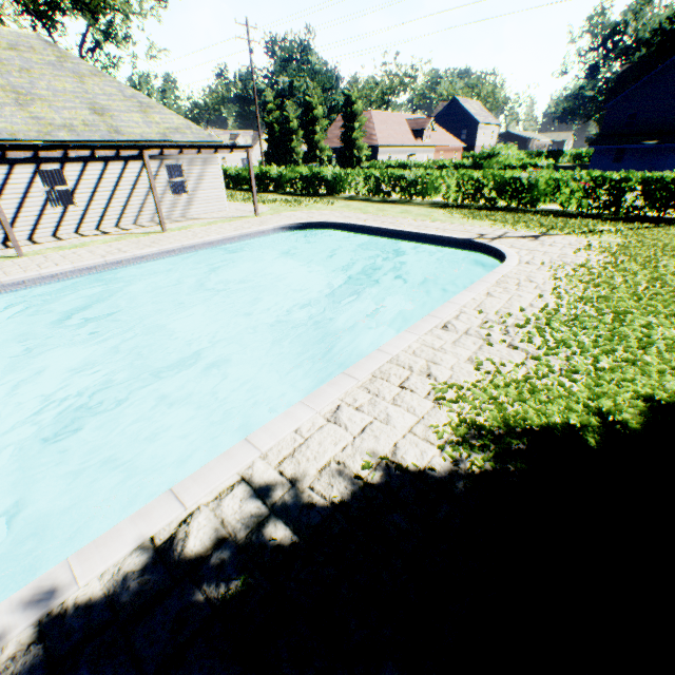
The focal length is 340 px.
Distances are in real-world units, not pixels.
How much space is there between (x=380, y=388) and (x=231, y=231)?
11977mm

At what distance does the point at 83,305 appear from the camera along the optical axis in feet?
34.4

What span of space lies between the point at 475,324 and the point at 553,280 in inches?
135

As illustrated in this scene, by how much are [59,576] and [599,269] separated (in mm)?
11383

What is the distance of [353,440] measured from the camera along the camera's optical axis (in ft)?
12.3

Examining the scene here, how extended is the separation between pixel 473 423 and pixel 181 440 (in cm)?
594

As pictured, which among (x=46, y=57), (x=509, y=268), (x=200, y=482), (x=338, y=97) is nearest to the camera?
(x=200, y=482)

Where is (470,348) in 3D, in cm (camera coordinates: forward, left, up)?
(540, -214, -18)

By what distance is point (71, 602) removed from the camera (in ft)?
7.95

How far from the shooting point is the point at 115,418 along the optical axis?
25.3 feet

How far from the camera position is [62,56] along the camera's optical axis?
50.6ft

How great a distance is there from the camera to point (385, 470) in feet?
11.0

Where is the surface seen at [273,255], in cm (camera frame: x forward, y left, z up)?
(1545, 292, 374)

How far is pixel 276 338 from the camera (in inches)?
453

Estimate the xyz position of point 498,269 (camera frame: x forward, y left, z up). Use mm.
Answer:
(8781, -4185, 1770)

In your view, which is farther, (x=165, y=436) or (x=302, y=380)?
(x=302, y=380)

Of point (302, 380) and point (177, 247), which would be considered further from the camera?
point (177, 247)

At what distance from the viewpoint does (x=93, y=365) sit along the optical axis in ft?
32.0

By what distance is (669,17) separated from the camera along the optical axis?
4466 cm

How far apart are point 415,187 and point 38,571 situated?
71.2 ft

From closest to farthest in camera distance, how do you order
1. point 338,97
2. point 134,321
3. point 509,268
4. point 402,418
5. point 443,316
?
point 402,418, point 443,316, point 509,268, point 134,321, point 338,97

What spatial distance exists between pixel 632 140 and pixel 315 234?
41710 millimetres
